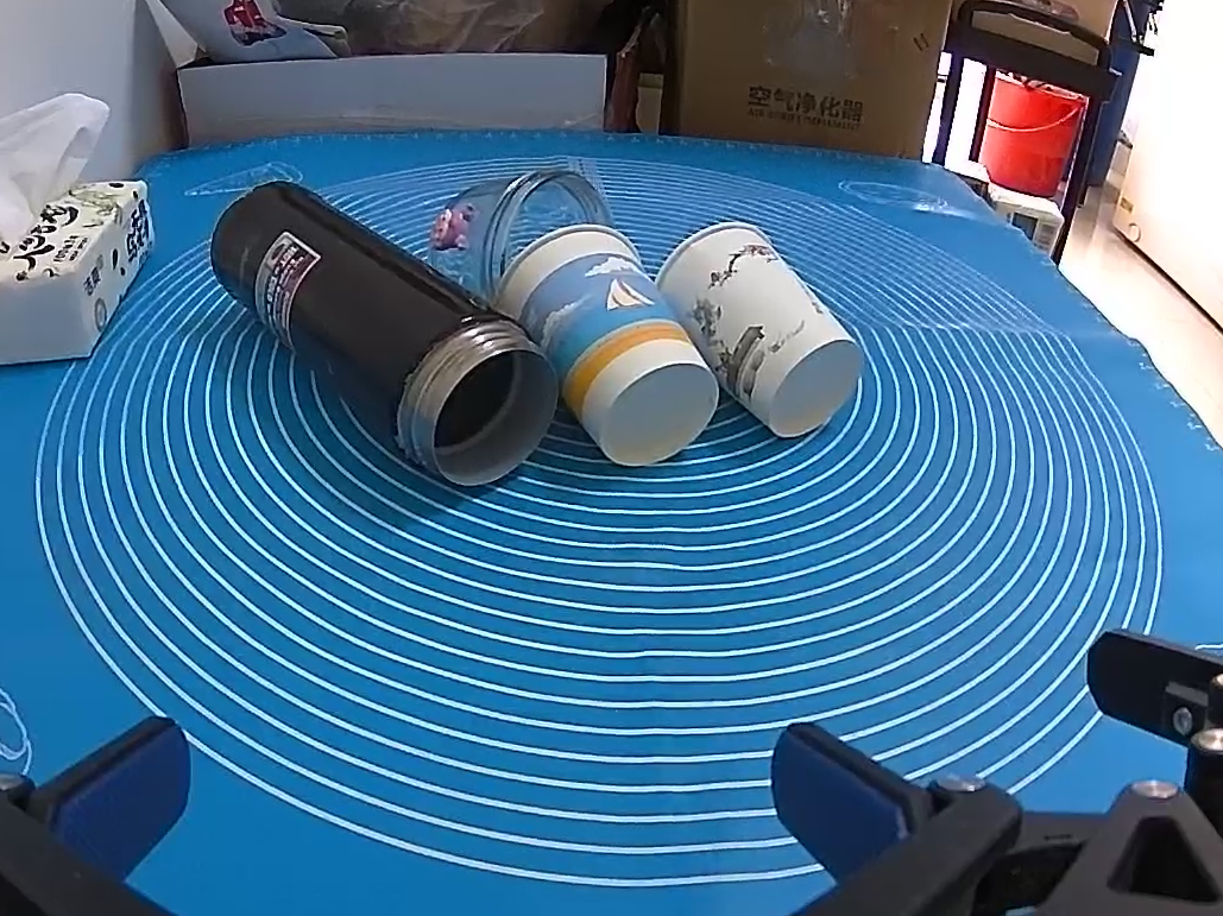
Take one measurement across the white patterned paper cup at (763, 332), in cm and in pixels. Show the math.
Physical span ≈ 9.6 cm
Endpoints: (683, 241), (835, 415)
Span in pixels = √((835 - 683)² + (415 - 241)²) = 231 px
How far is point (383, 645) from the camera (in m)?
0.270
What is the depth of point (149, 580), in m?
0.289
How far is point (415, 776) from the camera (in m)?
0.234
